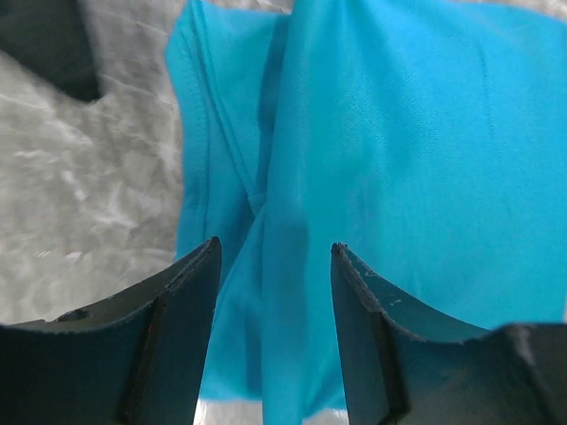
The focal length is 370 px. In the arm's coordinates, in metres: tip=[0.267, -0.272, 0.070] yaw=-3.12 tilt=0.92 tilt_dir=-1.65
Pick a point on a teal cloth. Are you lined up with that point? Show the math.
Teal cloth: pixel (389, 121)
Going straight down, the gripper lands at: (270, 245)
Error right in the picture ~ 0.060 m
Error up in the picture ~ 0.065 m
Picture right, in the arm's axes = (cos(yaw), sin(yaw)) = (cos(-3.12), sin(-3.12)) = (-1.000, -0.022)
Picture up, in the arm's axes = (-sin(yaw), cos(yaw)) = (0.022, -1.000)
Move = error right * picture right + error up * picture up = 0.060 * (-1.000, -0.022) + 0.065 * (0.022, -1.000) = (-0.059, -0.066) m
New position = tip + move = (0.267, -0.272) + (-0.059, -0.066) = (0.208, -0.338) m
Distance to move = sqrt((-0.059)**2 + (-0.066)**2) = 0.089 m
Lined up (within 0.02 m)? 0.089 >= 0.02, so no
